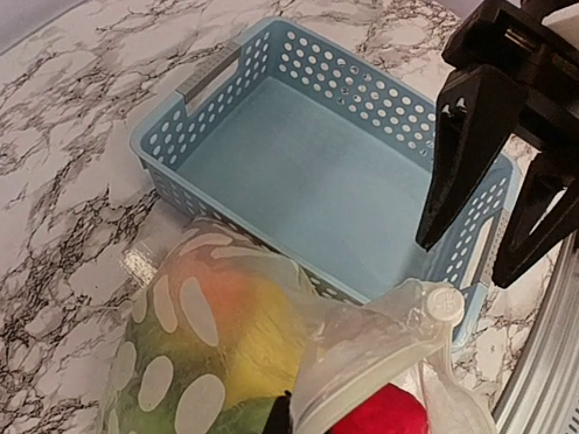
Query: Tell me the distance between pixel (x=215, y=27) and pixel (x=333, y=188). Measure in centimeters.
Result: I'd say 26.5 cm.
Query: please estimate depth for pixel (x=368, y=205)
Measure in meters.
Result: It's roughly 0.385 m from the lens.
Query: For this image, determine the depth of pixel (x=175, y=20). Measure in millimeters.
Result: Roughly 455 mm from the viewpoint.
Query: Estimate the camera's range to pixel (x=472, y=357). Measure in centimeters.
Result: It's roughly 33.8 cm from the lens.
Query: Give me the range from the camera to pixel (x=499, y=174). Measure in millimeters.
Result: Close to 357 mm.
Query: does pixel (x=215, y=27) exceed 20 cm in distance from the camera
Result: yes
